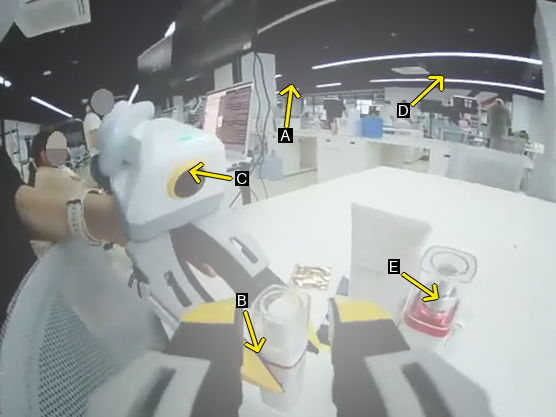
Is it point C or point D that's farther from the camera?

point D

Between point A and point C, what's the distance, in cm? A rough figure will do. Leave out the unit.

597

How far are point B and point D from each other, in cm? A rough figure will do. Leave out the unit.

589

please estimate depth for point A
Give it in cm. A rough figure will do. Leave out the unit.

533

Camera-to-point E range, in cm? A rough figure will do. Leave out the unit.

12

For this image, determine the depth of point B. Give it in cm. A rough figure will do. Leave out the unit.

12

